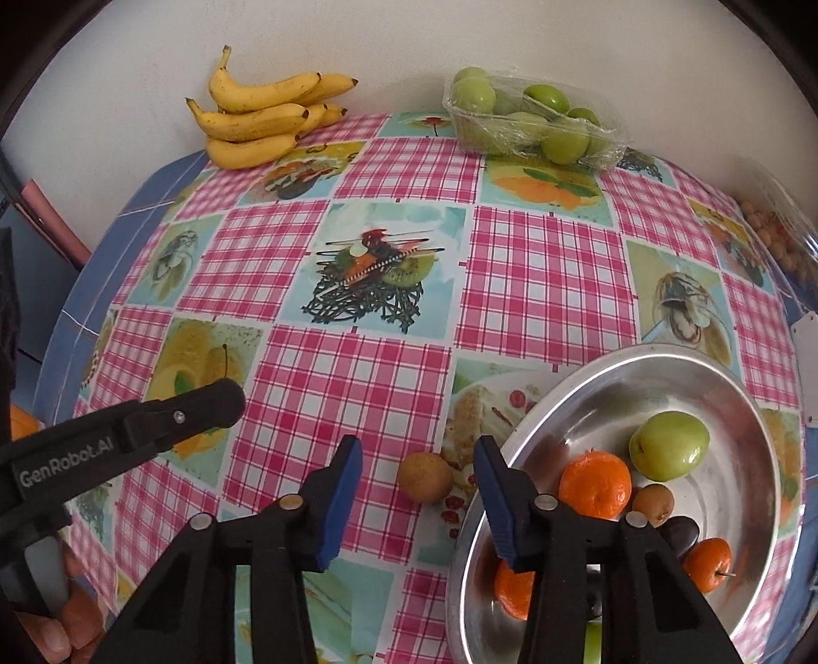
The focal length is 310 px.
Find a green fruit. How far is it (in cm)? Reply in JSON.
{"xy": [670, 446], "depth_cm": 11.5}
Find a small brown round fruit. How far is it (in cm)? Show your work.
Position in the image: (426, 478)
Edges: (403, 458), (446, 496)
Size in the image = √((446 − 403)² + (496 − 458)²) = 57 px
True size ≈ 2.7 cm
Distance from the camera = focal length × true size ÷ size in the image = 310 × 2.7 ÷ 57 = 14.7 cm
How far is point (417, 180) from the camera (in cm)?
24.6
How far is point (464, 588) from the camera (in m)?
0.105
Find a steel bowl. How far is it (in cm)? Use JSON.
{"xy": [665, 354], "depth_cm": 13.2}
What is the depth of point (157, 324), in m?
0.223
